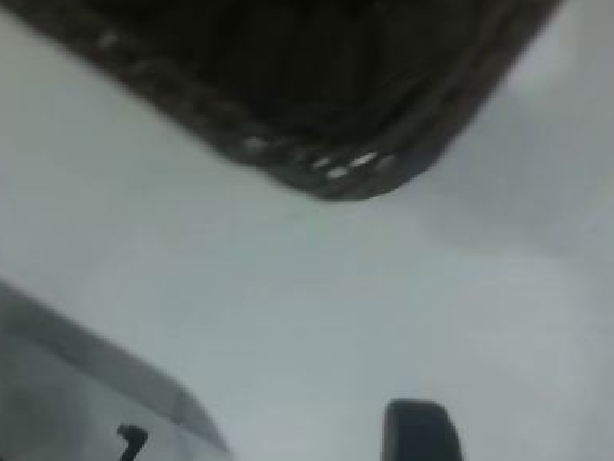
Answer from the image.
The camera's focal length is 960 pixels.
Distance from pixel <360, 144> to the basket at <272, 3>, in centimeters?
approx 8.5 cm
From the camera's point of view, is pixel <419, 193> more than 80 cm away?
Nope.
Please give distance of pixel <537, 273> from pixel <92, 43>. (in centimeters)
Approximately 18.3 cm.
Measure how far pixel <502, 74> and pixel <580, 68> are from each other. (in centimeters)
They're about 10.2 cm apart.
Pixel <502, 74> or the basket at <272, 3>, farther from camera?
The farther one is the basket at <272, 3>.
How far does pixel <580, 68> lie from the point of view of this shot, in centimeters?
Maybe 33.0 cm.
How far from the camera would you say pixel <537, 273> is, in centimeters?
35.0 cm from the camera.
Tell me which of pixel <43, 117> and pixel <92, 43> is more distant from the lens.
Pixel <43, 117>.
